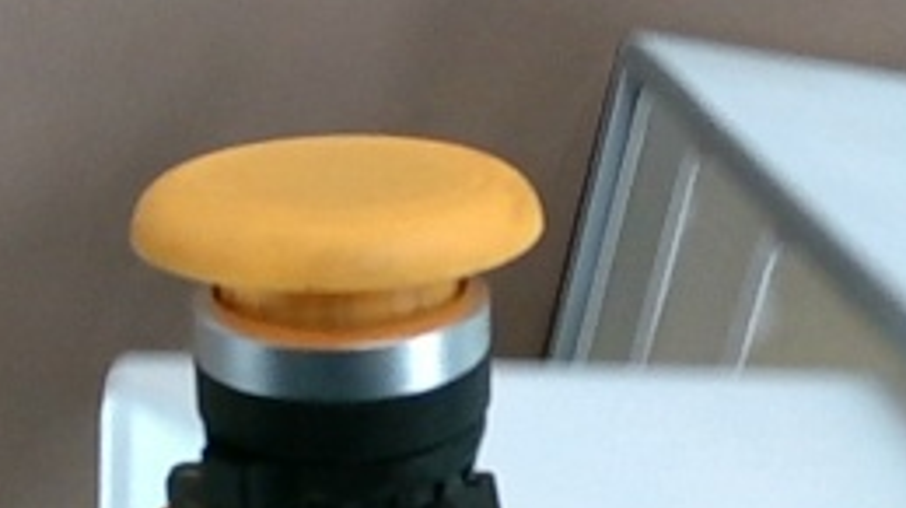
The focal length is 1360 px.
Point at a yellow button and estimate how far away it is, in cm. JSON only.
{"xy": [313, 232], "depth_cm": 12.8}
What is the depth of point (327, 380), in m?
0.128
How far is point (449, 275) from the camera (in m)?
0.128
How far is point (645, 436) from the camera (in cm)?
25.9
